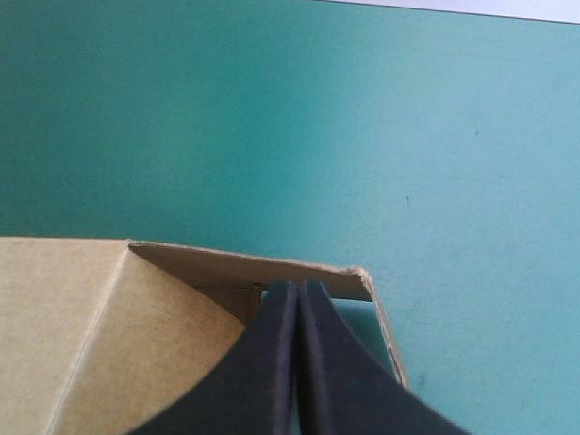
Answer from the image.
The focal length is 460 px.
which nearer the point at 421,70 vs the point at 334,417: the point at 334,417
depth of the point at 518,187: 393 mm
est. distance the point at 162,64 to the point at 334,417: 513 mm
the point at 162,64 depth beyond the point at 528,41: 68 mm
the point at 461,392 distance to camera: 344 mm
point-to-point distance the point at 528,41–the point at 421,70: 105 mm
